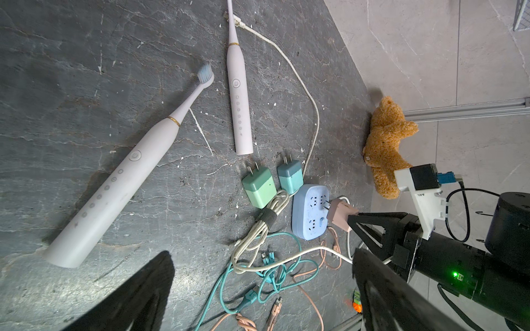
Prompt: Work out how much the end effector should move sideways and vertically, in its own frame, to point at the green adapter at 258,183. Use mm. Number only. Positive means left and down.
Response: +8, +60

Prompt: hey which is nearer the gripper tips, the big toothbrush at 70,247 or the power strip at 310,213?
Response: big toothbrush

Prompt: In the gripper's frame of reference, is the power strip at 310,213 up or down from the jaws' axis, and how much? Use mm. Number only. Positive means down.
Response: +158

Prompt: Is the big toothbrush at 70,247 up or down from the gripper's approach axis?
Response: down

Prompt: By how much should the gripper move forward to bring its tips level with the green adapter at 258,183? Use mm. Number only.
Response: 158

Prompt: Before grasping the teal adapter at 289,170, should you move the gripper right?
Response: Yes

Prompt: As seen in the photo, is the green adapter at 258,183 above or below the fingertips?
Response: Above

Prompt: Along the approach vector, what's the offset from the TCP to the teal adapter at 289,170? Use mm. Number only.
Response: 209

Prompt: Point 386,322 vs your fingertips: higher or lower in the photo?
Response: Lower

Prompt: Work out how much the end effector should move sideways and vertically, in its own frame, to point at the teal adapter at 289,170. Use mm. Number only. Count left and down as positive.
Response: -43, +71

